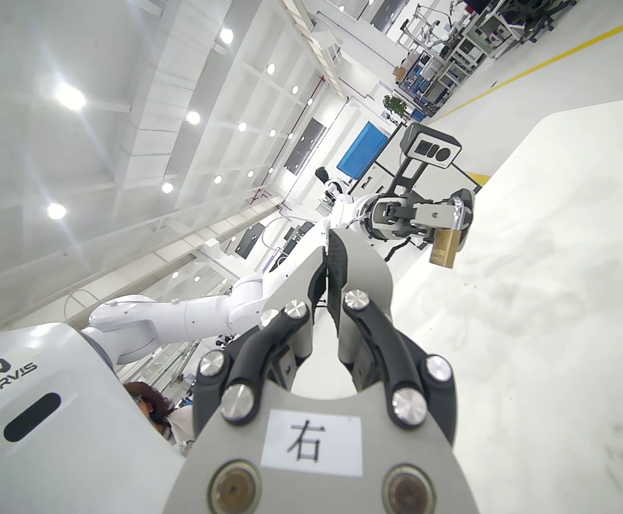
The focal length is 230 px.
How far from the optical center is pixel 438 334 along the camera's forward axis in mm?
380

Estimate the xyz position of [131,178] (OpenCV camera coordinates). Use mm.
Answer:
(-2700, -965, 3207)

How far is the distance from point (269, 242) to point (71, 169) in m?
4.197

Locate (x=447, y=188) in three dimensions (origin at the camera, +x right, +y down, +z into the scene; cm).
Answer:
(117.6, -50.3, 206.5)

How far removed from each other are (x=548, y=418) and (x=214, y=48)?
4525mm

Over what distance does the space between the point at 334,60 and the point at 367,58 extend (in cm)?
90.9

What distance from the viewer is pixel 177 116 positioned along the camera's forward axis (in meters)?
3.216

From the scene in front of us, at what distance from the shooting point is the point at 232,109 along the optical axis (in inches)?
167.67

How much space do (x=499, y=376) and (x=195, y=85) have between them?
424.4 cm

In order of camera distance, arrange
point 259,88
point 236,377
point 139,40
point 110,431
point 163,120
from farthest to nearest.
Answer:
point 259,88 → point 163,120 → point 139,40 → point 110,431 → point 236,377

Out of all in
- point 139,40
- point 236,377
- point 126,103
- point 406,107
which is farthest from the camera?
point 406,107

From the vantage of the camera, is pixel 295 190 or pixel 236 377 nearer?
pixel 236 377

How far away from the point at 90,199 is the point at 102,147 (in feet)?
2.507

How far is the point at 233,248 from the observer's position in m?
6.226

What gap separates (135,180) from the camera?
129.52 inches

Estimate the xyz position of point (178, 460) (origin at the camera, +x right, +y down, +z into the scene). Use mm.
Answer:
(-227, 355, 343)

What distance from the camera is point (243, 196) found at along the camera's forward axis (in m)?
6.333

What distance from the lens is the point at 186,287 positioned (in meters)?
5.773

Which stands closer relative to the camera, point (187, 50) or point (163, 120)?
point (187, 50)

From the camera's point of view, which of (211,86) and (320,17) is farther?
(320,17)

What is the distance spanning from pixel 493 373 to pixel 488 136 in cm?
311.6

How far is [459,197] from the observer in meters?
0.212

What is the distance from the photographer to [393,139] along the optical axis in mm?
2050
